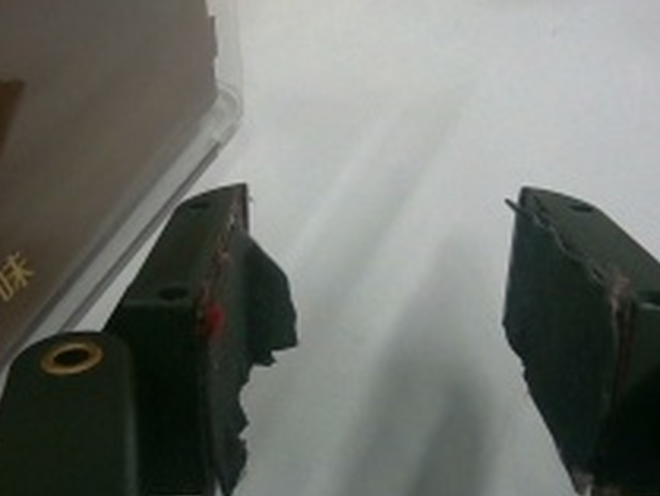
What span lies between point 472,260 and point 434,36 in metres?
0.065

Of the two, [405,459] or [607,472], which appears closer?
[607,472]

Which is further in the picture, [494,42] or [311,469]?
[494,42]

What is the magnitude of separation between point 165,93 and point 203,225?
1.76 inches

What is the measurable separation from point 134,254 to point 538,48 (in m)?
0.109

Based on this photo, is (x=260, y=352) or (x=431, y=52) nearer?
(x=260, y=352)

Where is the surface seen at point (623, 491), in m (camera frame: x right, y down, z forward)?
(0.033, 0.027, 0.078)

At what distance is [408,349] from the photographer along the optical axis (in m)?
0.124

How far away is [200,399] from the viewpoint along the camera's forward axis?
0.071 m

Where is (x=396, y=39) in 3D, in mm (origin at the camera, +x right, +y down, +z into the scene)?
(16, -51, 167)

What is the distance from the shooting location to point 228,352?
8.2 cm

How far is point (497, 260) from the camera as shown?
0.442 feet

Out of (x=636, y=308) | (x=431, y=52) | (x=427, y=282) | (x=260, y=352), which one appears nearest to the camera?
(x=636, y=308)

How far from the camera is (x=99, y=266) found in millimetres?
122

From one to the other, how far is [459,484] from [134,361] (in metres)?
0.064

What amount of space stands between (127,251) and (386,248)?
4.9 centimetres

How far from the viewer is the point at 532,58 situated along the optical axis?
16.7 centimetres

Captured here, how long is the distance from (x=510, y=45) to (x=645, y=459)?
11.9cm

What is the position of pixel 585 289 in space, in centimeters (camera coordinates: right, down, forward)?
(2.9, 0.5, 7.7)

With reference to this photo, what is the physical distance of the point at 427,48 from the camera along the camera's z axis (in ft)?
0.546

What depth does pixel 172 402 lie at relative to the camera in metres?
0.071

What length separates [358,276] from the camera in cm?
13.1

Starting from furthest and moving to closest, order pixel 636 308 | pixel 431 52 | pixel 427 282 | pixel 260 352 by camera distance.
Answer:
pixel 431 52
pixel 427 282
pixel 260 352
pixel 636 308
